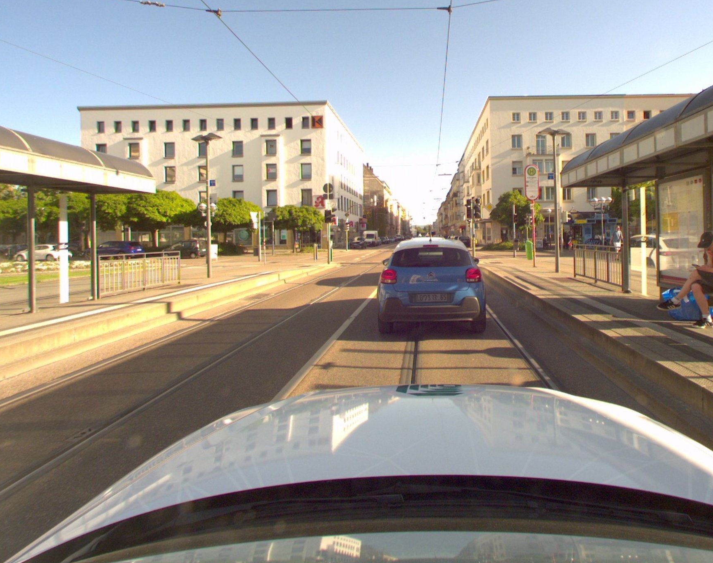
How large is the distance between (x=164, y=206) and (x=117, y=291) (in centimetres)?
3169

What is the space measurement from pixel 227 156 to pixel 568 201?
4167cm

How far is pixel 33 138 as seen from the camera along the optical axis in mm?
6670

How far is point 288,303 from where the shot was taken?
32.5ft

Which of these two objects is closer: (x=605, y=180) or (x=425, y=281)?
(x=425, y=281)

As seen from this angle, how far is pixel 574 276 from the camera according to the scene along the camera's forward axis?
1050 centimetres

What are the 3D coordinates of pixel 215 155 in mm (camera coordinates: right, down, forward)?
(-16782, -15370, 50755)

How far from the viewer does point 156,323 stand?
25.7 feet

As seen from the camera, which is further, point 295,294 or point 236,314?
point 295,294

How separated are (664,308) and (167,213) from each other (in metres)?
41.6

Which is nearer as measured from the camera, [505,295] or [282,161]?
[505,295]

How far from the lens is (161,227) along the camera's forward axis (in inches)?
1718

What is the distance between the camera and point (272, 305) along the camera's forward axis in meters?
9.72

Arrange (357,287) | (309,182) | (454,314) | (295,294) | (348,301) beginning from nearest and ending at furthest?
(454,314), (348,301), (295,294), (357,287), (309,182)

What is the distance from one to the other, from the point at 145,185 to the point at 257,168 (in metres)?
43.4

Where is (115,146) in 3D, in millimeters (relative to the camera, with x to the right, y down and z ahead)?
(-28852, -16582, 52749)

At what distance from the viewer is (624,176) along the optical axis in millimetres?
7346

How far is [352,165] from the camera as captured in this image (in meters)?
65.4

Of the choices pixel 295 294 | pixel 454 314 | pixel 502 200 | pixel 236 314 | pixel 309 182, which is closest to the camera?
pixel 454 314

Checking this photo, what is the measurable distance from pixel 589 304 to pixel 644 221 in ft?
7.78

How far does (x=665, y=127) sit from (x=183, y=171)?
180 feet

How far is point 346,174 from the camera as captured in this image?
6016 cm

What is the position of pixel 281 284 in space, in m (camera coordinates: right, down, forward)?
(-2.28, 0.05, 13.56)
